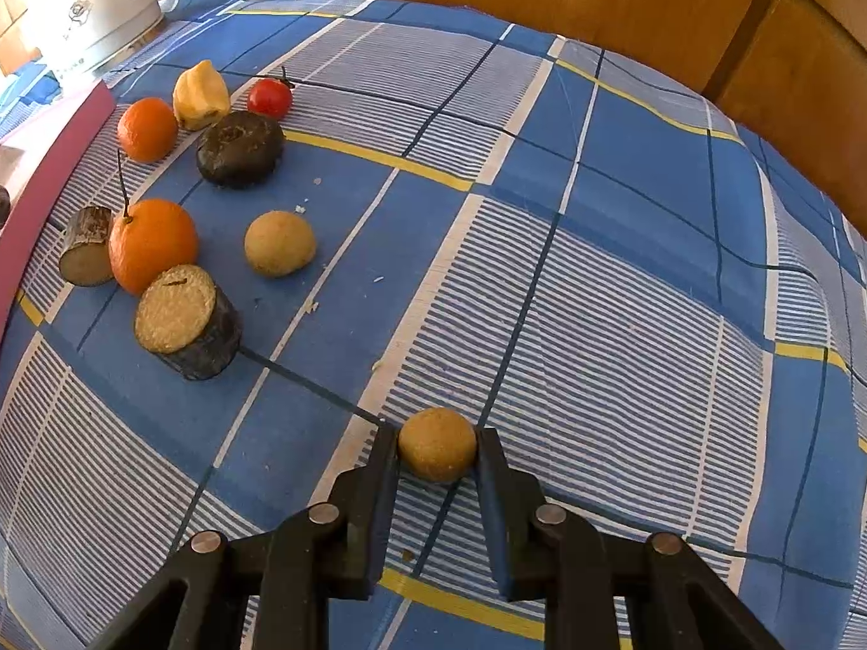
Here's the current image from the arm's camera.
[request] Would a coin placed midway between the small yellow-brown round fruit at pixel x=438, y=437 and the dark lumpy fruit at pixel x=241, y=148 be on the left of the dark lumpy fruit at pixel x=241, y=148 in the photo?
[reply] No.
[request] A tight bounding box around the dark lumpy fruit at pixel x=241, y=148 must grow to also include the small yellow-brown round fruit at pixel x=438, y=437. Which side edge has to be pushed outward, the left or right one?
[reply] Right.
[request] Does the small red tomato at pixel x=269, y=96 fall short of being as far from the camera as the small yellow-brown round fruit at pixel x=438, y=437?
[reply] No.
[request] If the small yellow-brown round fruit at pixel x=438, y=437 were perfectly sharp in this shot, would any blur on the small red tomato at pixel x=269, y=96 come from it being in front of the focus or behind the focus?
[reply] Behind the focus.
